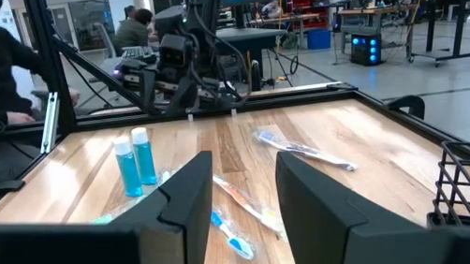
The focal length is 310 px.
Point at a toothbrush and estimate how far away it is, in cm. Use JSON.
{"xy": [241, 246], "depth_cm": 33.1}
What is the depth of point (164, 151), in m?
0.598
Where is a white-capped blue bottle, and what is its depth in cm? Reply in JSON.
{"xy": [133, 188], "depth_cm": 45.1}
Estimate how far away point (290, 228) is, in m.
0.088
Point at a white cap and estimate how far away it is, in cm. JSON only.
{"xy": [141, 141], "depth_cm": 42.2}
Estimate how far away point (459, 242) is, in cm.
3.5
